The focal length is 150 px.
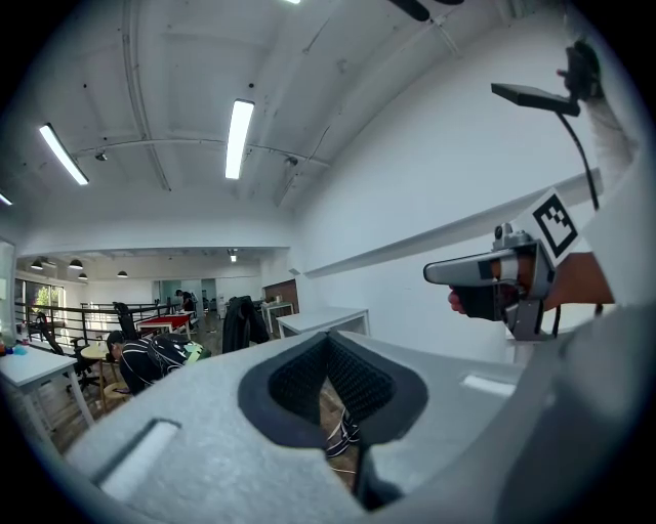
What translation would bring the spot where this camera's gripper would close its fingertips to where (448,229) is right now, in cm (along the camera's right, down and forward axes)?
(107.3, -30.8, 104.3)

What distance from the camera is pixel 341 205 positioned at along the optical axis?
7.096ft

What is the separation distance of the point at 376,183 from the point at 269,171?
79.56 inches

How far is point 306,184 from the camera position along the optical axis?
9.453 ft

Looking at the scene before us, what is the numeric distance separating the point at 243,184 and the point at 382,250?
2805 mm

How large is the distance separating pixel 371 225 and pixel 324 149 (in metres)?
1.422

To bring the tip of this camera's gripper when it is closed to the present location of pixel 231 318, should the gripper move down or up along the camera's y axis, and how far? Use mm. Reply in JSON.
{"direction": "down", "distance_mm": 386}

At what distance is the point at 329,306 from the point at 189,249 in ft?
9.672

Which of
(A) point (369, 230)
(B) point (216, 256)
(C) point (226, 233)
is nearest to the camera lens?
(A) point (369, 230)

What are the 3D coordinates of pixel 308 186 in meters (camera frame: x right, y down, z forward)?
(-0.375, -1.457, 2.957)

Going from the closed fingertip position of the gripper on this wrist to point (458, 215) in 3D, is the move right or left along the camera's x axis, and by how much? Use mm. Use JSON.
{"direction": "right", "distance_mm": 1036}

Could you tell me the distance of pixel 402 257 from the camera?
1.574 meters

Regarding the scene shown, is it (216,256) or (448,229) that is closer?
(448,229)

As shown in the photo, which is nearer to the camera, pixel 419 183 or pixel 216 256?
pixel 419 183

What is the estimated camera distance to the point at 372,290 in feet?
6.390

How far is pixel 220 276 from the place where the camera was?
475.6 centimetres

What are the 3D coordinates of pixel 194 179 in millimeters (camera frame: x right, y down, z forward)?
(-2628, -1573, 2315)

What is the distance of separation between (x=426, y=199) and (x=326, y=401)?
86.17 inches

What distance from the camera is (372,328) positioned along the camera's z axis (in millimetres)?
1952

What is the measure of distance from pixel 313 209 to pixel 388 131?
71.50 inches

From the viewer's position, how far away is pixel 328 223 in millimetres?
2454

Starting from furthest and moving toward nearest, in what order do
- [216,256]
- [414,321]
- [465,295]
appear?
[216,256] → [414,321] → [465,295]

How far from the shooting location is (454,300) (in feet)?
0.534

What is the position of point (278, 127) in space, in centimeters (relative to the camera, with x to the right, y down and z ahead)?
(-66.8, -182.3, 171.1)

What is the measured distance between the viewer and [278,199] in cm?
333.9

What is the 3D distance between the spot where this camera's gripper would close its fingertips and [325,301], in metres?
2.905

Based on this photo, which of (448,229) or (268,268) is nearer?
(448,229)
